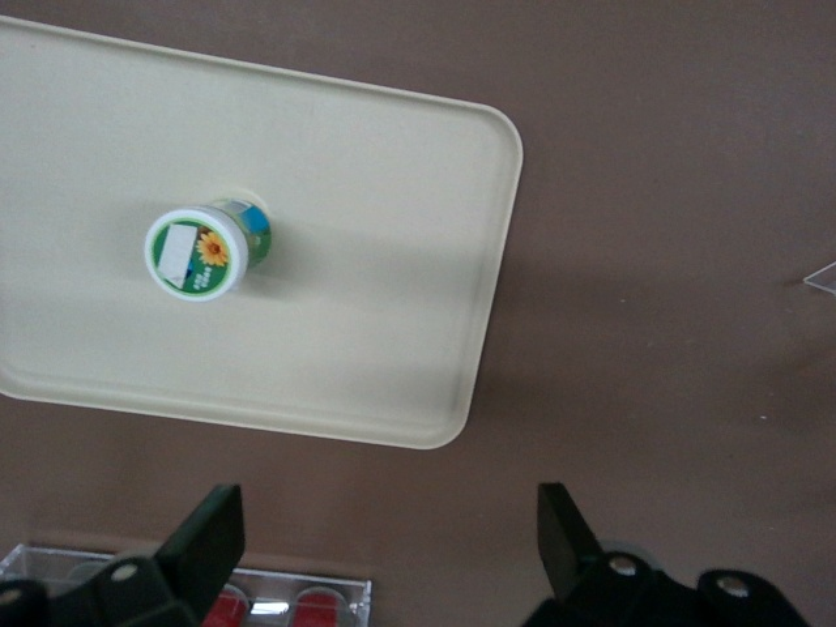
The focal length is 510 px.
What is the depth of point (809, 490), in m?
0.460
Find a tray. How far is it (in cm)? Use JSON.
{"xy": [431, 261], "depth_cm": 37.8}
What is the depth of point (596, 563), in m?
0.097
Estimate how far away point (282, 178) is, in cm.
35.5
